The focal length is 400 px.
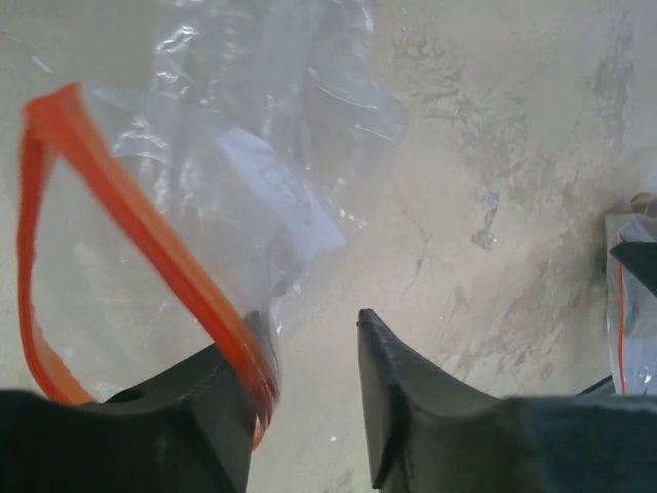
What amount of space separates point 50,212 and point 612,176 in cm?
57.1

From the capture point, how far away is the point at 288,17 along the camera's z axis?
0.251 m

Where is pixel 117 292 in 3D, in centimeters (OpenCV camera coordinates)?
(-12.6, 2.5, 23.1)

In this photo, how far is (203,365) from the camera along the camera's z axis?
9.2cm

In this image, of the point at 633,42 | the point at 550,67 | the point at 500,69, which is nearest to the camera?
the point at 500,69

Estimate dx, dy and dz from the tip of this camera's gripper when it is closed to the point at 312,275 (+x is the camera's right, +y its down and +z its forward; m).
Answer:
(-0.007, -0.006, 0.146)

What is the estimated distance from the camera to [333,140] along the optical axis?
281 millimetres

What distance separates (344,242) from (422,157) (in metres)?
0.098

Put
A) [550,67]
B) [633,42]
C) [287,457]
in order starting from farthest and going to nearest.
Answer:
[633,42], [550,67], [287,457]

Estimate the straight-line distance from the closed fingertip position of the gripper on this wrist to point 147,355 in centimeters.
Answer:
15.1

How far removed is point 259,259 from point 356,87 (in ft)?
0.459

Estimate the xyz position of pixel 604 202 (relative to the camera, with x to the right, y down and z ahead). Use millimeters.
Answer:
(333, -58, 487)

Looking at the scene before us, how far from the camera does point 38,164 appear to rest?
0.200 metres

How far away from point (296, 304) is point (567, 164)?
34.3 centimetres

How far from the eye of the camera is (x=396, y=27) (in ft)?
0.958

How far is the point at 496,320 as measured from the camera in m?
0.421

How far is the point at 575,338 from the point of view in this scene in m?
0.515

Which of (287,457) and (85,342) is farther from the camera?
(287,457)

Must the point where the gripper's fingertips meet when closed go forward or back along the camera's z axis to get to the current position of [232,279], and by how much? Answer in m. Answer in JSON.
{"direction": "forward", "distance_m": 0.116}

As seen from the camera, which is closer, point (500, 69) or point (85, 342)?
point (85, 342)

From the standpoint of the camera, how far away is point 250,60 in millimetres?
243

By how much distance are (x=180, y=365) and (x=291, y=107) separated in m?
0.207

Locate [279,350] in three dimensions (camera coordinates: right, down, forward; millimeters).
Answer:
(-40, 74, 293)

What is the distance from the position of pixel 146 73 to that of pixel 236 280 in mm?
132

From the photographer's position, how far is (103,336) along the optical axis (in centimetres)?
23.1

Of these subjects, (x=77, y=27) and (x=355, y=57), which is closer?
(x=77, y=27)

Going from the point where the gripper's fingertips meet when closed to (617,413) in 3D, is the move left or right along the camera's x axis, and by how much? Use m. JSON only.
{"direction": "right", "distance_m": 0.031}
